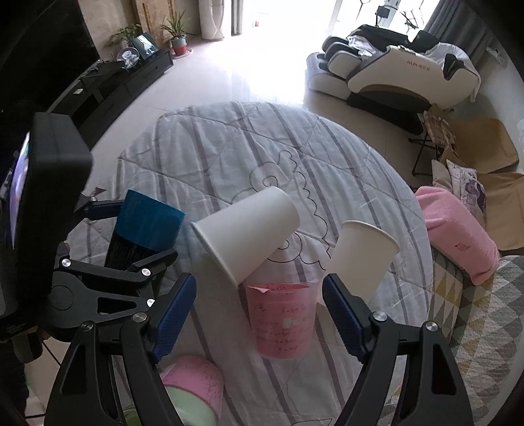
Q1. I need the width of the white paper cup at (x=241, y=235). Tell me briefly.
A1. Approximately 5.5 cm.

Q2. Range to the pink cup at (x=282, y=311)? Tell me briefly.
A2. Roughly 15.0 cm.

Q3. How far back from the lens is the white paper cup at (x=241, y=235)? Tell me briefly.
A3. 16.0 cm.

